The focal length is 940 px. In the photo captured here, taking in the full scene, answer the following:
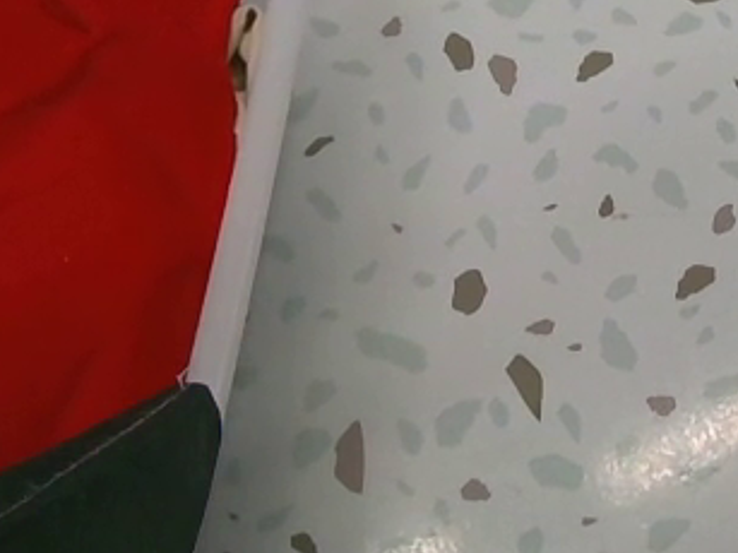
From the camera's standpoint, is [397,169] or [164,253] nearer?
[164,253]

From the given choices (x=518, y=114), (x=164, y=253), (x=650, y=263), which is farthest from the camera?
(x=518, y=114)

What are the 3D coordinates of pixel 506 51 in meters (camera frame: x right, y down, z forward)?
(0.061, -0.100, 0.413)

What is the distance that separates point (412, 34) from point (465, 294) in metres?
0.127

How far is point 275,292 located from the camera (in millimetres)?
402

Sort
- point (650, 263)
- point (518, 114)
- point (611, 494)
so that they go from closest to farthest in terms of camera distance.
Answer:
point (611, 494)
point (650, 263)
point (518, 114)

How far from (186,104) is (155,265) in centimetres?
5.3

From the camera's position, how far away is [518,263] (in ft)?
1.252

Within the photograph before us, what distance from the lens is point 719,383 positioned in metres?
0.347

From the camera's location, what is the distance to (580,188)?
385 millimetres

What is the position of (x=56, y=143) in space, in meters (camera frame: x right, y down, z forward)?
(-0.088, -0.038, 0.286)

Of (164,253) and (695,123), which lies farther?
(695,123)

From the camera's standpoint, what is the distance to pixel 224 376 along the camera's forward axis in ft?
0.933

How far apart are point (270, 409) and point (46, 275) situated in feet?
0.440

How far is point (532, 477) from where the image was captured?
354mm

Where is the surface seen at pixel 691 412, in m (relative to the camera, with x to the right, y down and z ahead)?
(0.123, 0.053, 0.346)

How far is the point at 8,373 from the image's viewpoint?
264 millimetres

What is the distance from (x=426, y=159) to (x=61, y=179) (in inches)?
6.55

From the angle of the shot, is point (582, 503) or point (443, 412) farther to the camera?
point (443, 412)

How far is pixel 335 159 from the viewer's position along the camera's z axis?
0.415m

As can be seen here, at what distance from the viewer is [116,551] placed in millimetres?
119

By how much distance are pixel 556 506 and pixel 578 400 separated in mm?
41

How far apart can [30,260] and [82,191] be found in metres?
0.024
